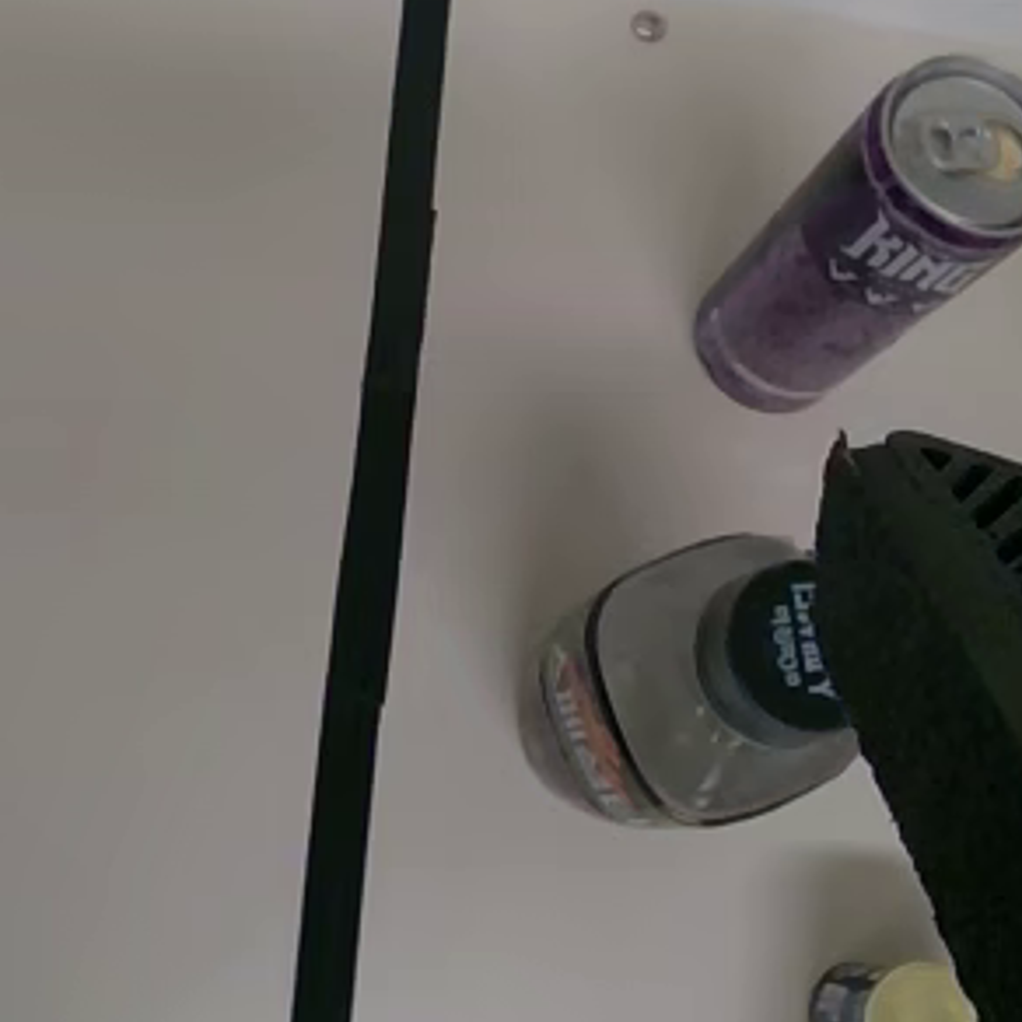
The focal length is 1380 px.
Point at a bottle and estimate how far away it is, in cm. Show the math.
Position in the image: (687, 691)
Edges: (647, 565), (712, 827)
Span in pixels = sqrt((712 - 647)^2 + (827 - 565)^2) = 270 px
Real span ≈ 6.5 cm
Distance = focal length * real span / span in pixels = 1380 * 6.5 / 270 = 33.2 cm
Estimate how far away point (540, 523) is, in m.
0.472
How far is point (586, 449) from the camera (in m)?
0.483
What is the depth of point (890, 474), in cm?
10.5
